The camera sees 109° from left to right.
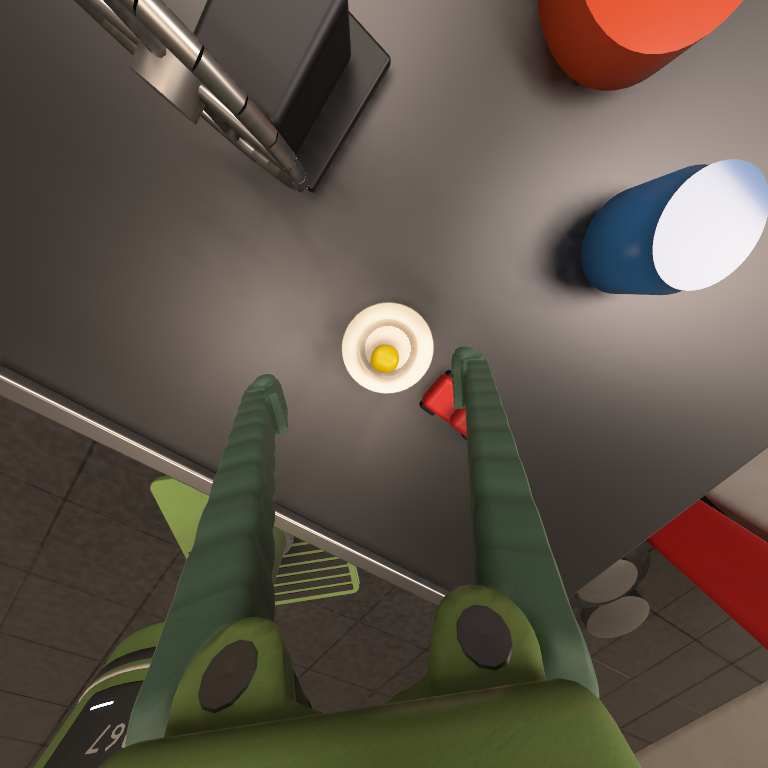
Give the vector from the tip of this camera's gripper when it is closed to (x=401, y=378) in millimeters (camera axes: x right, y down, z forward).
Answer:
(37, -6, 134)

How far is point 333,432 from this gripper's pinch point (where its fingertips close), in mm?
193

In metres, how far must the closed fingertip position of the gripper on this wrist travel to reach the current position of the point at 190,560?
0.171

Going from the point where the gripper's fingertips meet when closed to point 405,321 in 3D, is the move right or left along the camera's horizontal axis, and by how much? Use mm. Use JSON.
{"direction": "right", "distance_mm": 40}

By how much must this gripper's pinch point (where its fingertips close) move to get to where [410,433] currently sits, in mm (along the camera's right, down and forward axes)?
(53, 76, 176)

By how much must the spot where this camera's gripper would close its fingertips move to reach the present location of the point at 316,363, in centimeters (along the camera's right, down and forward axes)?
(-7.7, -2.6, 13.1)

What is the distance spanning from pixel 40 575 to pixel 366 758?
261.7cm

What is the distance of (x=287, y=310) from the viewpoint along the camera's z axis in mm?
340

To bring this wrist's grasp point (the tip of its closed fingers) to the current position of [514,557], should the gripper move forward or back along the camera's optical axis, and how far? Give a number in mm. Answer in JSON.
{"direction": "back", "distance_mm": 170}

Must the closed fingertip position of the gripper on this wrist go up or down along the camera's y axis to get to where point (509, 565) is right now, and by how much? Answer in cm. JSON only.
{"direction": "down", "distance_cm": 4.3}

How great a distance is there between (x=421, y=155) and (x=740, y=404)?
608mm

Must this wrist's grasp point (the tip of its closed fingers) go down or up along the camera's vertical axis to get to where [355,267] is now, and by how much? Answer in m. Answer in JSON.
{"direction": "up", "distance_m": 0.139}

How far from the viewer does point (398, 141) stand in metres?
0.290

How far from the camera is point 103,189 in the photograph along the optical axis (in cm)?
28.8

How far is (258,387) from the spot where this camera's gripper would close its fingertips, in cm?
8.6

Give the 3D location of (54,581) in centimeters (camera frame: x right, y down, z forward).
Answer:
(-185.3, 111.1, 153.2)

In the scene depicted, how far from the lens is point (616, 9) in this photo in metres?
0.230

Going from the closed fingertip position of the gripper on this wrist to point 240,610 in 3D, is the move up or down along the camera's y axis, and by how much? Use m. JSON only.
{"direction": "down", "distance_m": 0.053}

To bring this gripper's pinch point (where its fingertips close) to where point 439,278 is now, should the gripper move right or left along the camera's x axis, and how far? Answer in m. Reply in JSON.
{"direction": "right", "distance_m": 0.082}

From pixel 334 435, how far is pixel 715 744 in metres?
4.875
